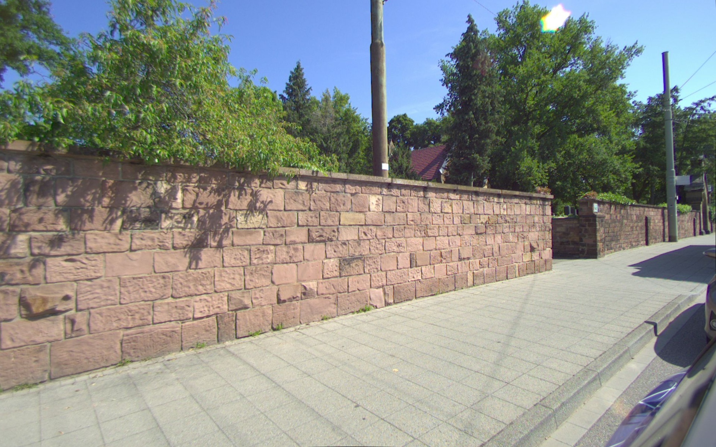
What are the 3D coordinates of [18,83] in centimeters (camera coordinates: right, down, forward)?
(-268, -105, 296)

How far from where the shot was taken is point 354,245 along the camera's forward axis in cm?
535

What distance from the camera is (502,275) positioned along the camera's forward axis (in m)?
8.11

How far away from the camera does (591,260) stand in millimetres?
12379

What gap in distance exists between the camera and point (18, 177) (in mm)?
3026

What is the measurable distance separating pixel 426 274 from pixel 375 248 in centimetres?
128

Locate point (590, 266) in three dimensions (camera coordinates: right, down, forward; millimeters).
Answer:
(6880, 1315, 10725)

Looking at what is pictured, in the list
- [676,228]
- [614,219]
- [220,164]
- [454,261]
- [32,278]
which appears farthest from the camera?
[676,228]

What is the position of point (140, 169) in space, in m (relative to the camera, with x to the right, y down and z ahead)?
(-2.08, -0.47, 3.61)

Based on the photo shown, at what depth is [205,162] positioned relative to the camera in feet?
13.0

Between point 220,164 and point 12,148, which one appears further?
point 220,164

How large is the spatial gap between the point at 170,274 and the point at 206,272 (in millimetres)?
368

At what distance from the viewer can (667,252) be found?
13811 mm

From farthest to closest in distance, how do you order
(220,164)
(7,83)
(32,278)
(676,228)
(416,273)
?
1. (676,228)
2. (416,273)
3. (220,164)
4. (32,278)
5. (7,83)

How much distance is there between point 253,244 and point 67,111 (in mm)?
2161

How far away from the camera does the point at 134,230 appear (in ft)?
11.7

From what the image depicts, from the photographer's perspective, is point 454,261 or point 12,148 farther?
point 454,261

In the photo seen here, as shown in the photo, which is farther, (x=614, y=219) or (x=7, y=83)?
(x=614, y=219)

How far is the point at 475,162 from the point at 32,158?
17022 mm

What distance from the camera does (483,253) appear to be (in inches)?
300

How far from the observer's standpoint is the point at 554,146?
28.1 metres

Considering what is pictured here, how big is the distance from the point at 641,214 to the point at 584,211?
261 inches

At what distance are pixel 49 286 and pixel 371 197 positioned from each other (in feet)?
12.7
